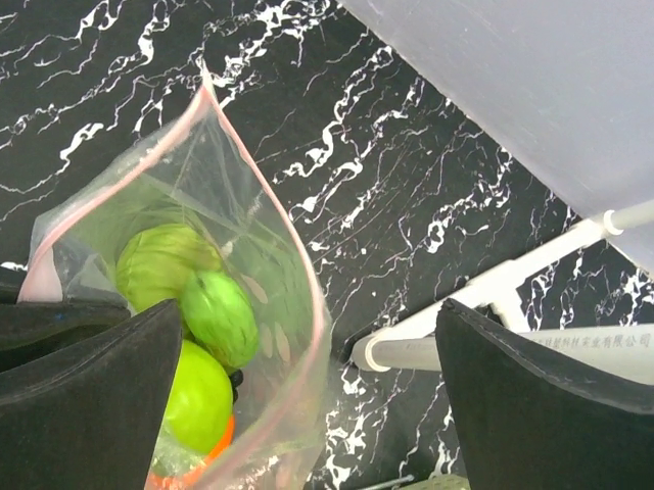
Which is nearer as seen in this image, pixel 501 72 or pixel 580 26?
pixel 580 26

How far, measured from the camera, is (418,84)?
587 mm

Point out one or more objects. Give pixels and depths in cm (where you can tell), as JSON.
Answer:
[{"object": "cabbage", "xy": [154, 261]}, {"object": "green apple", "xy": [200, 401], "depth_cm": 23.8}]

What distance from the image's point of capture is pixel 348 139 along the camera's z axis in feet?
1.74

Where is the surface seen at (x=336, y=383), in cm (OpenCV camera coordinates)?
(0.9, 14.1, 45.1)

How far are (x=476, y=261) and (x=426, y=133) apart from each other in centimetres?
17.4

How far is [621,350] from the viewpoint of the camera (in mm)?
192

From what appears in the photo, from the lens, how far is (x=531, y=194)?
1.985ft

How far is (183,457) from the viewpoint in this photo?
22.2 centimetres

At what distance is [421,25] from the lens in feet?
1.78

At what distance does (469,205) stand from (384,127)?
0.15 m

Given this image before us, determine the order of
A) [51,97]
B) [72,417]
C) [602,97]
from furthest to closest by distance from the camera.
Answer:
[602,97] → [51,97] → [72,417]

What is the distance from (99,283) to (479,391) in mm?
136

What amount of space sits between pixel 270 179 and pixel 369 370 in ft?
0.74

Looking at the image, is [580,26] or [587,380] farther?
[580,26]

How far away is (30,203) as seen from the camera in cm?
39.6

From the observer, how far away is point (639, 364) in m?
0.18

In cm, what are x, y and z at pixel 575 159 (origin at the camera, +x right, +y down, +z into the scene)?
(31.7, -10.9, 57.2)
